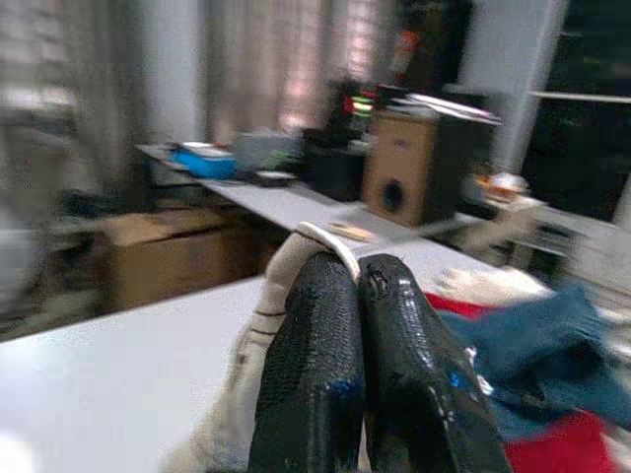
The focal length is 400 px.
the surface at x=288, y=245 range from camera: 99 millimetres
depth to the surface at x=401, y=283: 78 millimetres
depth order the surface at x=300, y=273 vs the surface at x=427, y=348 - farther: The surface at x=300, y=273
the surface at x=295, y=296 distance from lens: 77 millimetres
